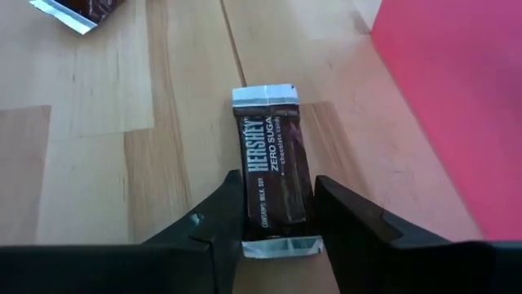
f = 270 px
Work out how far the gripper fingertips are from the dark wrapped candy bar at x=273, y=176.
0.3 in.
